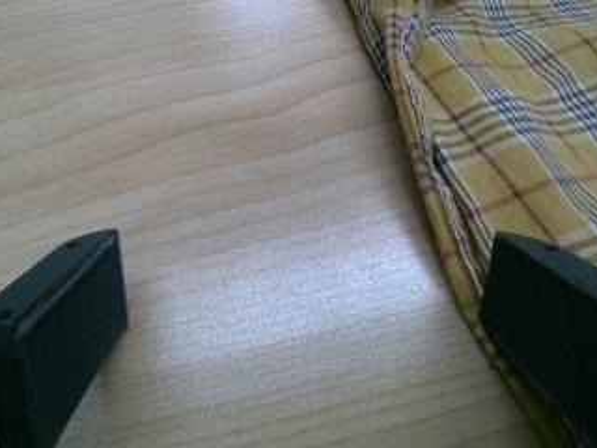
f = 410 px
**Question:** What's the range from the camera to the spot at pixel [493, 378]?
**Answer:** About 0.096 m.

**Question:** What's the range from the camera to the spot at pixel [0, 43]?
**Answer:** About 0.138 m.

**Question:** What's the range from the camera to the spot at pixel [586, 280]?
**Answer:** About 0.069 m.

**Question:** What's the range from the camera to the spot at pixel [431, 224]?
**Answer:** About 0.112 m.

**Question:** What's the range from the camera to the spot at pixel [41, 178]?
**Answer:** About 0.112 m.

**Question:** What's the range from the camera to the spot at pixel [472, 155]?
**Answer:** About 0.118 m.

